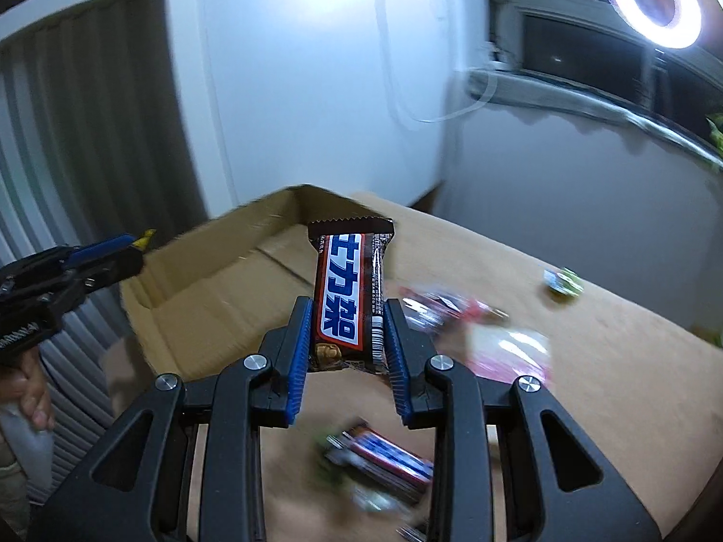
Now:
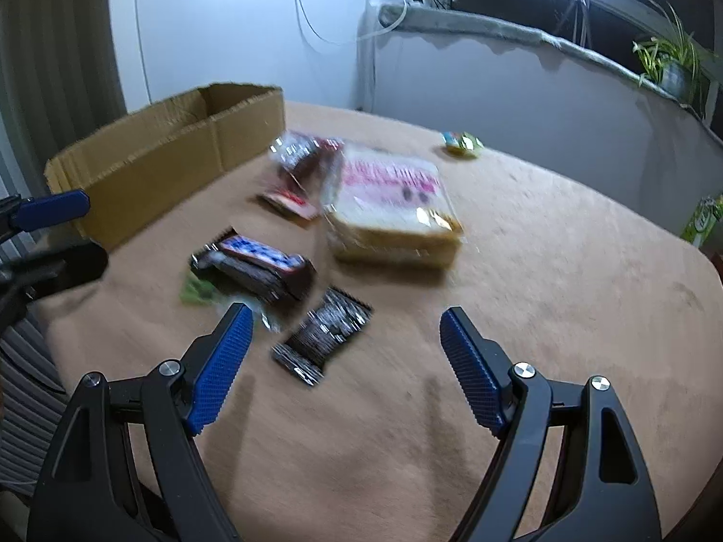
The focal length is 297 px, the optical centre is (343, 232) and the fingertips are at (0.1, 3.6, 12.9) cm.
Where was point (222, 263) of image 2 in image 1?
[364, 468]
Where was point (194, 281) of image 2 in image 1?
[324, 467]
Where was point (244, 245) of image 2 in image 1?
[379, 447]
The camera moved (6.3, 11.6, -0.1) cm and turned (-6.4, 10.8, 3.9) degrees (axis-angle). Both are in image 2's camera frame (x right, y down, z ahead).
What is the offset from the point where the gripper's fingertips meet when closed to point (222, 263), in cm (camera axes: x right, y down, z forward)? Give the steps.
In image 1: (364, 468)
Lens distortion: too large to triangulate
Depth ≈ 16.6 cm
Right of the camera ≈ -7.2 cm
Down from the camera ≈ 1.8 cm
From the fingertips = (right, down, depth) - fingertips = (-7.2, 1.8, 16.6) - (0.1, 3.6, 12.9) = (-7.3, -1.8, 3.7) cm
Between the fingers? no
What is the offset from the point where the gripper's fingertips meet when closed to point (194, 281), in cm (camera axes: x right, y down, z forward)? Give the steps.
In image 1: (324, 467)
Lens distortion: too large to triangulate
Depth ≈ 17.4 cm
Right of the camera ≈ -9.7 cm
Down from the camera ≈ 3.2 cm
From the fingertips = (right, down, depth) - fingertips = (-9.7, 3.2, 17.4) - (0.1, 3.6, 12.9) = (-9.8, -0.4, 4.5) cm
Between the fingers? no
